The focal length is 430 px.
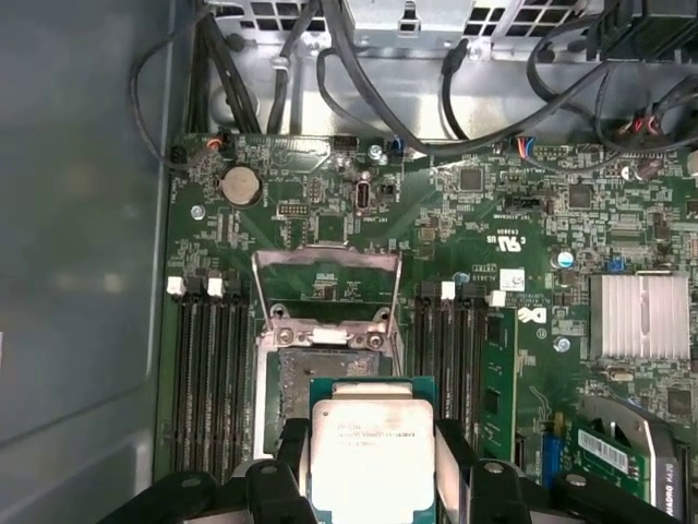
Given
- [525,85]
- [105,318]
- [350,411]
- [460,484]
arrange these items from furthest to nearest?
[525,85], [105,318], [350,411], [460,484]

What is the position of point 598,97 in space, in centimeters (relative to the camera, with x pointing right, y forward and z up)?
(13.2, 22.4, 8.8)

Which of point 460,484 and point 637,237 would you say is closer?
point 460,484

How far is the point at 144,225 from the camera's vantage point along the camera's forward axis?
21.4 cm

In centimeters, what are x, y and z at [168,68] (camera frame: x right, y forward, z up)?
(-9.5, 22.9, 10.6)

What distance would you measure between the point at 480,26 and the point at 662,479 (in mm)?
226

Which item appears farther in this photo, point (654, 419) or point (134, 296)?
point (134, 296)

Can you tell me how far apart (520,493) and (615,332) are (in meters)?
0.151

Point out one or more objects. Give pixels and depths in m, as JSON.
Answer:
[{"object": "cover", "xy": [328, 263], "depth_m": 0.230}, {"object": "cpu", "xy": [373, 452], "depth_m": 0.150}]

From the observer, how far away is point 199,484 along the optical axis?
0.336ft

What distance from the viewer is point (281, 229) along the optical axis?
232 millimetres

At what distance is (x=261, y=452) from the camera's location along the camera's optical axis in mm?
222

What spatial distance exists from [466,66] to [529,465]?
22.2 cm

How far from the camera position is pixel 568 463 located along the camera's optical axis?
20.1cm

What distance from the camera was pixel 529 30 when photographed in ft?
0.771

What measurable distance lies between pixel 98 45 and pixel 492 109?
7.79 inches

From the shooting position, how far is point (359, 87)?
7.14 inches

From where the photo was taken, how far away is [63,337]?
0.156 metres
